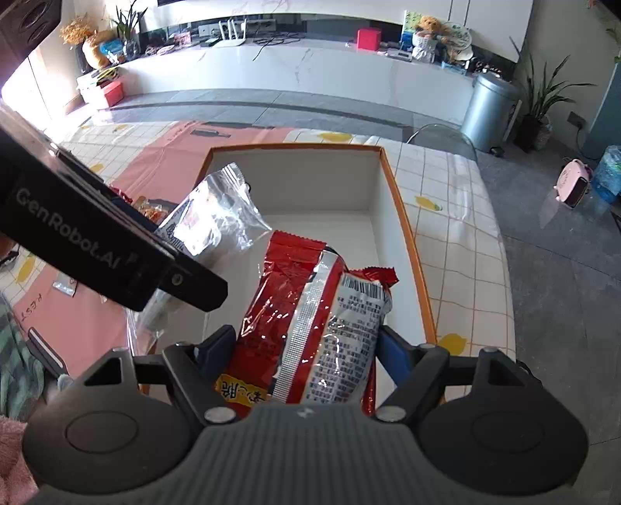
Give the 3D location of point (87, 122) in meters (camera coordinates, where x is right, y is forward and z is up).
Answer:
(-1.721, 1.577, 1.089)

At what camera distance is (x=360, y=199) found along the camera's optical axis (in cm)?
38.9

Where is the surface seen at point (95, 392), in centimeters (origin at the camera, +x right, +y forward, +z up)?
(-5.4, 5.3, -3.3)

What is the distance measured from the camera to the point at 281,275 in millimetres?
131

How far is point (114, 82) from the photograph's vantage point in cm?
157.6

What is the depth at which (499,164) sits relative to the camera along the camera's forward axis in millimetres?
1201

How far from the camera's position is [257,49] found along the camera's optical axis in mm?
1341

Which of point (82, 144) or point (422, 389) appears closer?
point (422, 389)

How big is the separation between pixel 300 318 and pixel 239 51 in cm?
182.9

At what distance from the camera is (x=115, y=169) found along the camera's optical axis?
1.612ft

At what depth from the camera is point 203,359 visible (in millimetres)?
95

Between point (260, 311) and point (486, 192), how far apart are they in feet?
1.719

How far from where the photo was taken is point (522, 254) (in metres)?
0.887

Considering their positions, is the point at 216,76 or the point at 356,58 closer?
the point at 356,58

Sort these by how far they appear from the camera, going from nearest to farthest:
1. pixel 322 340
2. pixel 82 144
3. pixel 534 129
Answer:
pixel 322 340
pixel 82 144
pixel 534 129

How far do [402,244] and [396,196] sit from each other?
5.6 cm

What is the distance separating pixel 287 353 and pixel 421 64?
65.55 inches

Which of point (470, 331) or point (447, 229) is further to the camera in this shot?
point (447, 229)

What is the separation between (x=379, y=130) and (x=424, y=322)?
1299 millimetres

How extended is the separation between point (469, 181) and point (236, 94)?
1.563 m

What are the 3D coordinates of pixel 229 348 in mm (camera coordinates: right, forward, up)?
(-34, 117, -37)

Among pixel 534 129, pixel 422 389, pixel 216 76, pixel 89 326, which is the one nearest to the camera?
pixel 422 389

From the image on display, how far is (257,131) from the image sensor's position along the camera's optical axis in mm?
536
